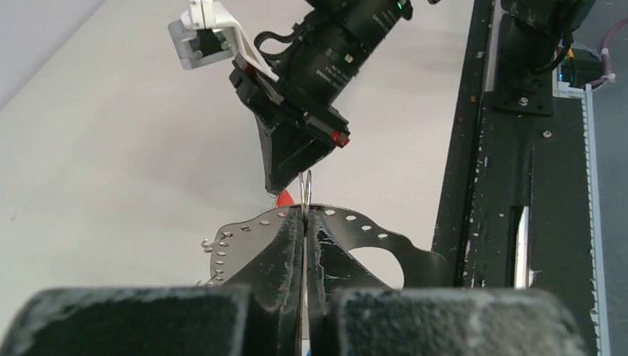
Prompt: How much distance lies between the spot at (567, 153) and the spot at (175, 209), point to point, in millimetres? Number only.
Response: 479

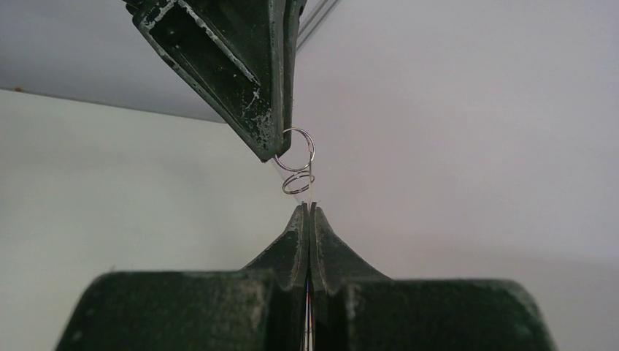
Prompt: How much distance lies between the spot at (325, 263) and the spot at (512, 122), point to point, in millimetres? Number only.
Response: 696

